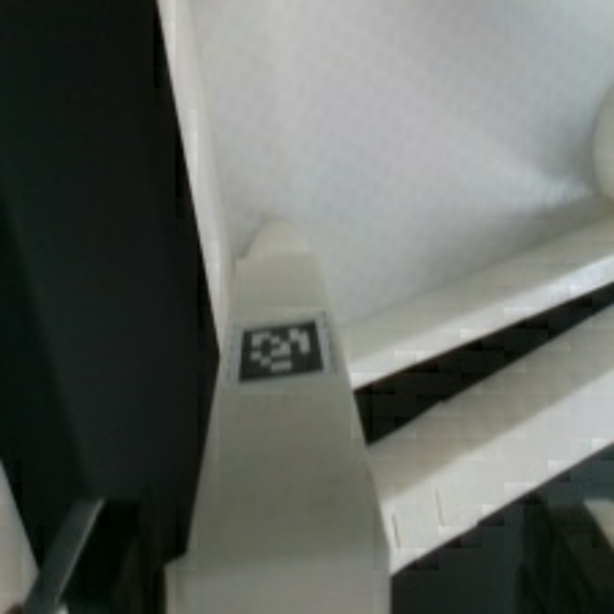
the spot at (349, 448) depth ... 0.081 m
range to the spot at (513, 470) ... 0.191 m
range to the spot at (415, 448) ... 0.202 m
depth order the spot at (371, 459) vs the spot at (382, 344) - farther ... The spot at (371, 459)
